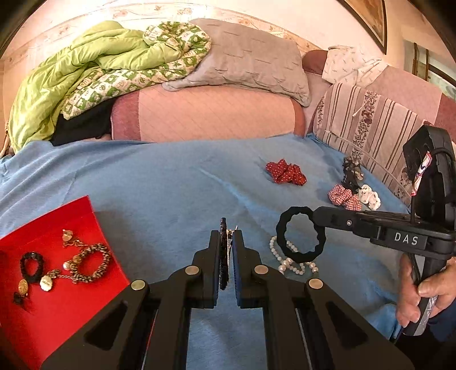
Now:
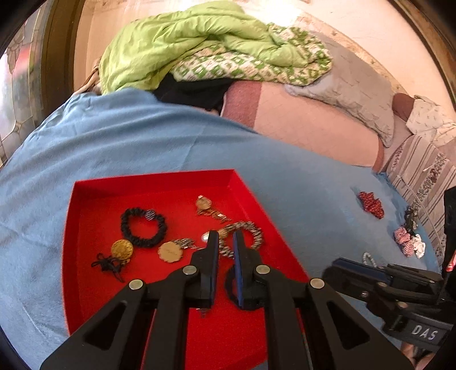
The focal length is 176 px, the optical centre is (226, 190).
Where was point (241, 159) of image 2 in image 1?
[113, 178]
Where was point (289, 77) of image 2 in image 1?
[165, 74]
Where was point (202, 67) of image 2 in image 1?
[82, 99]
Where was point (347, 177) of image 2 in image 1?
[254, 152]
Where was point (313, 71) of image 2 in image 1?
[190, 58]
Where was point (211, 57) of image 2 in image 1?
[90, 85]
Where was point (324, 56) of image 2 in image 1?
[199, 39]
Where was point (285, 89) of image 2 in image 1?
[164, 88]
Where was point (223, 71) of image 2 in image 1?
[99, 95]
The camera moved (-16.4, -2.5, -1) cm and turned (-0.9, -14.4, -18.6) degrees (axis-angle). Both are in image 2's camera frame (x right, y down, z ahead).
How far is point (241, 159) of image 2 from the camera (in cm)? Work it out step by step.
Same point in image 1: (113, 178)
Lens distortion: too large to triangulate
Depth by eye ≈ 37.0 cm
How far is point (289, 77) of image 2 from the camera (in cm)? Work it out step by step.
Same point in image 1: (165, 74)
Lens distortion: too large to triangulate
Depth by eye ≈ 46.9 cm
